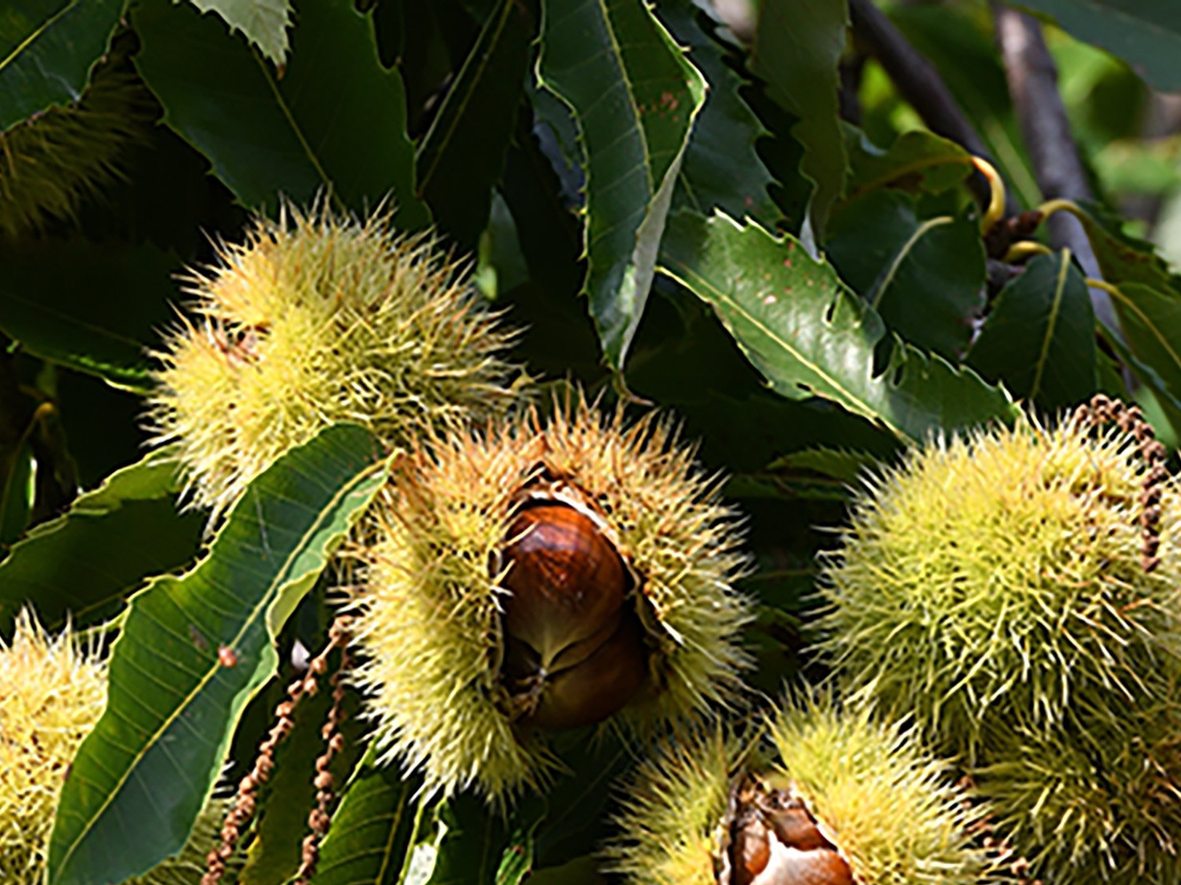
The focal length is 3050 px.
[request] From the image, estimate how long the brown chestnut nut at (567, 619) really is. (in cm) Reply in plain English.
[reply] Estimated 3.5 centimeters.
